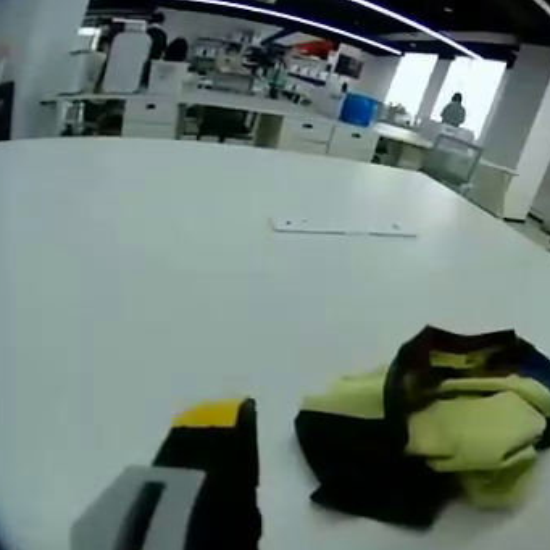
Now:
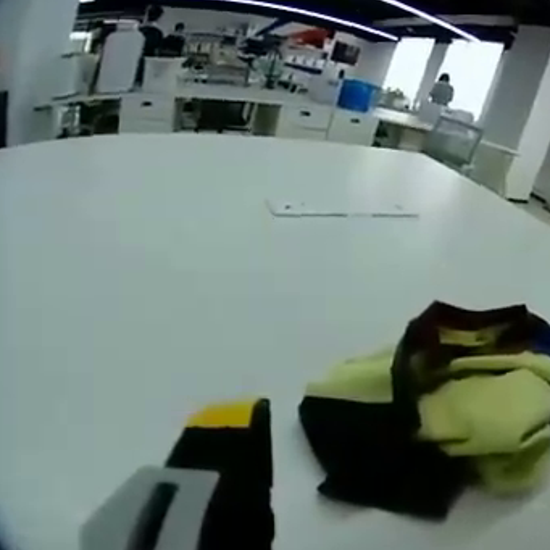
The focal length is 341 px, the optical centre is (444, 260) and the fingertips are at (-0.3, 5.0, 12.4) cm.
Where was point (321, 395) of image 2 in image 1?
[316, 410]
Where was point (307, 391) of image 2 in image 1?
[302, 404]
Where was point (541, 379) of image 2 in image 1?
[525, 402]
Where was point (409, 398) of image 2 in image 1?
[399, 415]
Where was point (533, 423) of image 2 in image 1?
[515, 443]
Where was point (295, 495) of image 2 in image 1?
[288, 502]
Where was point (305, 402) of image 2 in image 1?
[301, 415]
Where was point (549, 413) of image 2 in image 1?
[532, 434]
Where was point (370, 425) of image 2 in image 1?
[362, 438]
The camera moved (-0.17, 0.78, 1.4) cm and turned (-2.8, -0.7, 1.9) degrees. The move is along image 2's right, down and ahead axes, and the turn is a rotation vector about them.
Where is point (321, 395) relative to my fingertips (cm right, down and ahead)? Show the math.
In image 1: (316, 410)
Lens distortion: too large to triangulate
Estimated depth ~ 22.3 cm
Right of the camera ~ -8.9 cm
Down from the camera ~ 9.8 cm
From the fingertips = (right, down, depth) - fingertips = (-8.9, 9.8, 22.3) - (-0.3, 5.0, 12.4) = (-8.6, 4.8, 9.9) cm
Between the fingers? no
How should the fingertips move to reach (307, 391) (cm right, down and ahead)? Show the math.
In image 1: (302, 404)
Lens distortion: too large to triangulate
Estimated depth ~ 23.3 cm
Right of the camera ~ -10.5 cm
Down from the camera ~ 10.0 cm
From the fingertips = (right, down, depth) - fingertips = (-10.5, 10.0, 23.3) - (-0.3, 5.0, 12.4) = (-10.2, 5.0, 10.9) cm
Between the fingers? no
